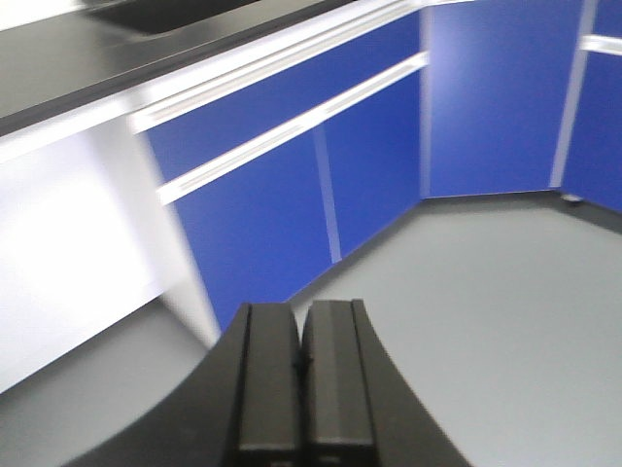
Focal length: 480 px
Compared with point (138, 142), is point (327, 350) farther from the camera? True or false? false
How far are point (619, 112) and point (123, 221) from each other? 49.4 inches
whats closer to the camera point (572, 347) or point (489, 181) point (572, 347)
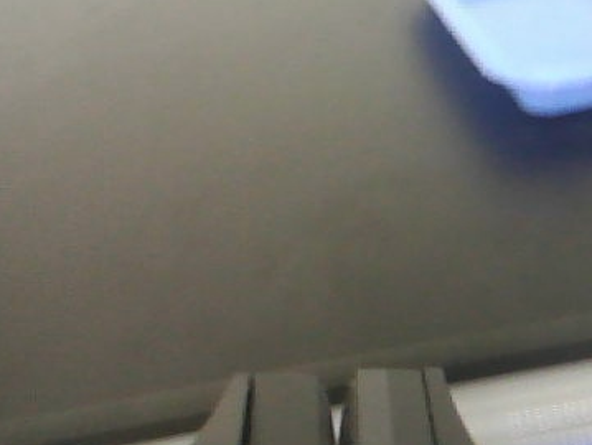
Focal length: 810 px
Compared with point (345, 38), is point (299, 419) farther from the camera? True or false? false
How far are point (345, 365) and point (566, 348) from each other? 3.2 inches
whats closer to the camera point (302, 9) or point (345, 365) point (345, 365)
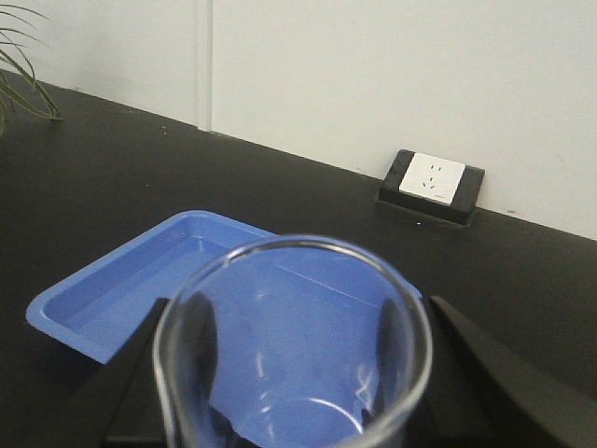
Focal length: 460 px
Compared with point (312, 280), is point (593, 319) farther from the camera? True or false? true
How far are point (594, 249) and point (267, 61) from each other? 25.0 inches
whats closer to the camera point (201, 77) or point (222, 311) point (222, 311)
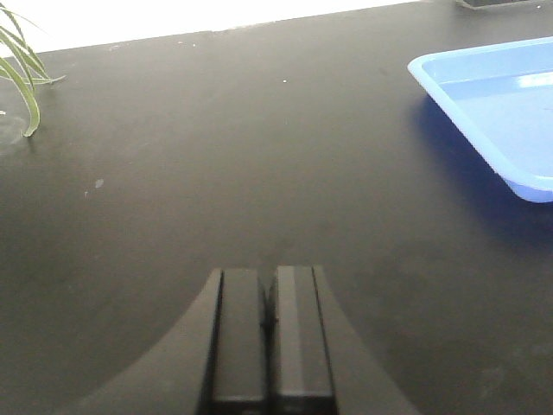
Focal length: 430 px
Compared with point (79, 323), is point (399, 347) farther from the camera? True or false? false
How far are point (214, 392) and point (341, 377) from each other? 0.9 inches
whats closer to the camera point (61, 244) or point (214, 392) point (214, 392)
